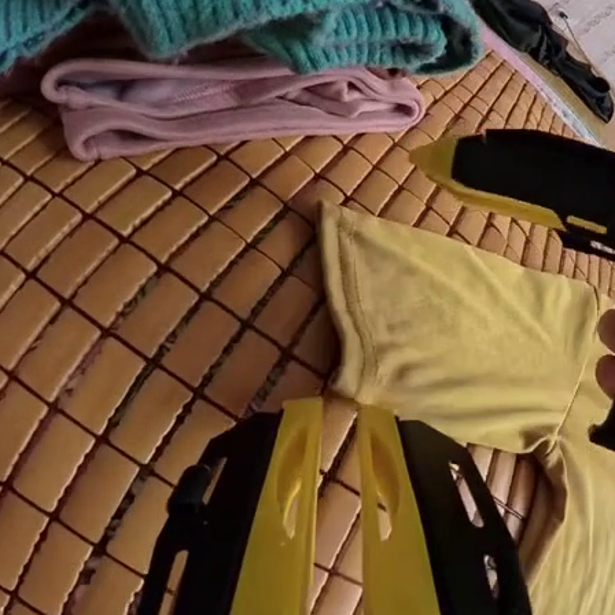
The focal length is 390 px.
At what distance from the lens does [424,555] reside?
0.063 meters

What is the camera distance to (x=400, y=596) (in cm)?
5.5

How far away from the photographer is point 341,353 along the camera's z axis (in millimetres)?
192

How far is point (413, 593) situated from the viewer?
5.5 centimetres

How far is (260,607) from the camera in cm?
5.5

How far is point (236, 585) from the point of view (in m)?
0.059

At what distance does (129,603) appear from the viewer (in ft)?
0.375

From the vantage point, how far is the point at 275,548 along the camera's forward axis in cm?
6.7

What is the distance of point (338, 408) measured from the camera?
18.6 cm
